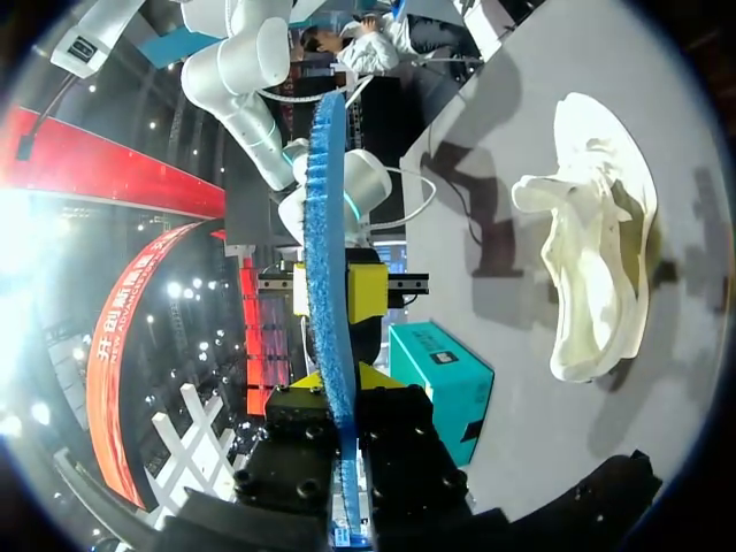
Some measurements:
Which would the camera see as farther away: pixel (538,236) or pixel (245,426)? pixel (245,426)
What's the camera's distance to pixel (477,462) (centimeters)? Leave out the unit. 40.0
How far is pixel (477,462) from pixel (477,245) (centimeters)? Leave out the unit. 52.1
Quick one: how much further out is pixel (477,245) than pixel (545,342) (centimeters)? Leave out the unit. 19.5
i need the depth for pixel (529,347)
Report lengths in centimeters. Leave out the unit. 30.9
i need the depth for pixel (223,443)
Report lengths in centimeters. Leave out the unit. 478.2
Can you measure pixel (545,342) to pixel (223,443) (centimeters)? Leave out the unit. 763.4
